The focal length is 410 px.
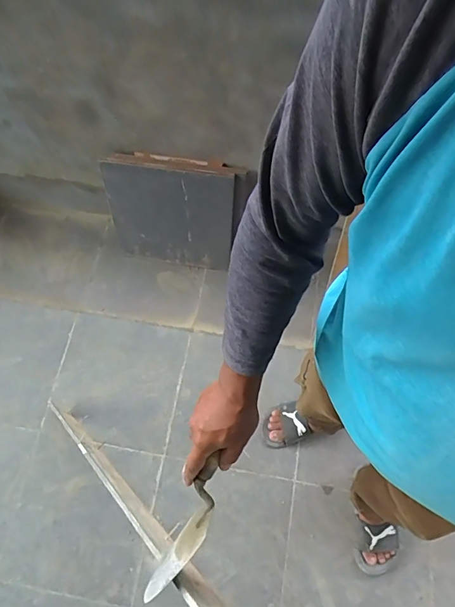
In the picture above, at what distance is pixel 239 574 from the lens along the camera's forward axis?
1.170 metres

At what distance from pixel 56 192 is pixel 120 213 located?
1.122 ft

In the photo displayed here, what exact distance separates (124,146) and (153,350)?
2.165 feet

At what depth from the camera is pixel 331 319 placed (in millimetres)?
494

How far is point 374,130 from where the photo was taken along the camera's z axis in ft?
0.712

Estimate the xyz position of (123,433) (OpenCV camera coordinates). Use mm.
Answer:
(-328, 412, 1302)

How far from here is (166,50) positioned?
0.825m

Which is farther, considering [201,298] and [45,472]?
[201,298]

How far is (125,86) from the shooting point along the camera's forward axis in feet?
3.113

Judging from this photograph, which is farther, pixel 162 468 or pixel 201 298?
pixel 201 298

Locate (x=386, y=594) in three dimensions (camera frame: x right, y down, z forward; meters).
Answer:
(0.439, 0.801, 1.135)

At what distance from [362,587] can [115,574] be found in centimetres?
70.1

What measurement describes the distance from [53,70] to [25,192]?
2.363 ft

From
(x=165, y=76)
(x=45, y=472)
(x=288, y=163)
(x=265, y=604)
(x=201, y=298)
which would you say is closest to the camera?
(x=288, y=163)

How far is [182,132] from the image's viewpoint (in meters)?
1.076

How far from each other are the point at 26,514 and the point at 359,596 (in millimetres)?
980

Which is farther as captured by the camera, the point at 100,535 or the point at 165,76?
the point at 100,535

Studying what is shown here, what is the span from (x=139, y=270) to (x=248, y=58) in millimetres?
852

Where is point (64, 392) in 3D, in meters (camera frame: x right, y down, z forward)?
(-0.529, 0.289, 1.336)

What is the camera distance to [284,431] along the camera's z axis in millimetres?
1259

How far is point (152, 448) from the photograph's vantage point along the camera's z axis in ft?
4.228

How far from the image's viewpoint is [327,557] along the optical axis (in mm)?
1160

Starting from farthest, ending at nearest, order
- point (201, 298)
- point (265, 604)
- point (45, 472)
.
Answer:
point (201, 298) > point (45, 472) > point (265, 604)
